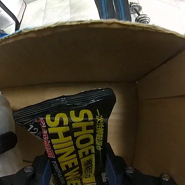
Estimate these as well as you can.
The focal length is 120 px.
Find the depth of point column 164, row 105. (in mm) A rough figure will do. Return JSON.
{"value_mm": 108}
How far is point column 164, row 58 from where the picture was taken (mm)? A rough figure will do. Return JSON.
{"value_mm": 95}
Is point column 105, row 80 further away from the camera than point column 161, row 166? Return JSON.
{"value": true}
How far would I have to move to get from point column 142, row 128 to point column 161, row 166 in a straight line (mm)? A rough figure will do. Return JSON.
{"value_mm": 68}
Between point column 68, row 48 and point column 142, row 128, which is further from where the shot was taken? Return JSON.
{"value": "point column 142, row 128"}
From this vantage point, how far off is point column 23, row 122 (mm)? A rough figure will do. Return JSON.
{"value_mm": 81}
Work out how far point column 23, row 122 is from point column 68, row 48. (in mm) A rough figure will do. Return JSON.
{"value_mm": 65}
